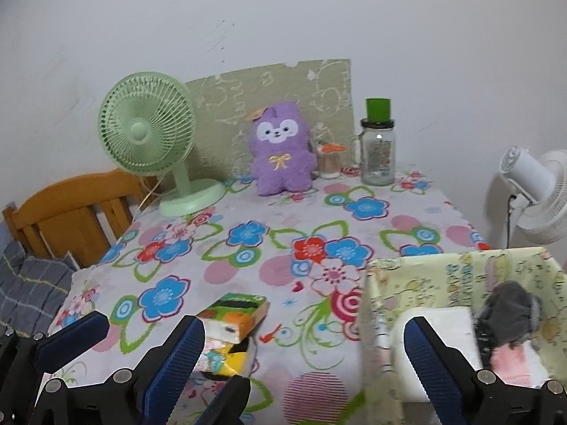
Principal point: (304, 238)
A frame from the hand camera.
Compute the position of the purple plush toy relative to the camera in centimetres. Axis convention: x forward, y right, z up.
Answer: (55.3, -3.9, 16.8)
